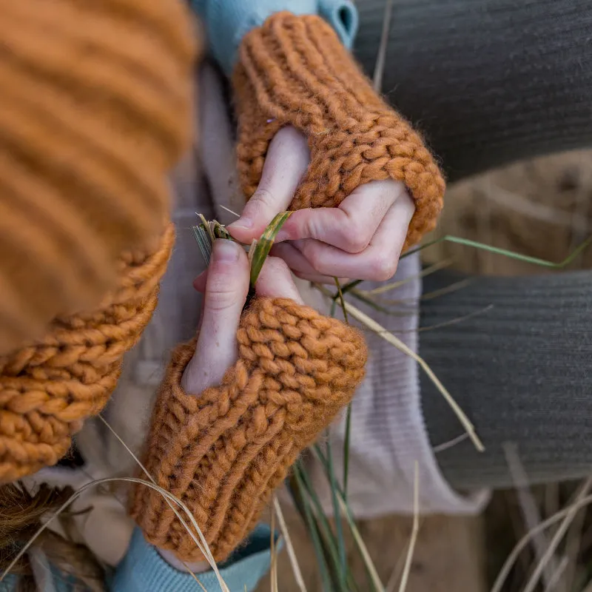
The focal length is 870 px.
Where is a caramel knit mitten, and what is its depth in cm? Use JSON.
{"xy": [244, 425], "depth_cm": 39.3}
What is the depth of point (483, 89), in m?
0.504
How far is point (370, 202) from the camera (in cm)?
40.3
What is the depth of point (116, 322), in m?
0.362
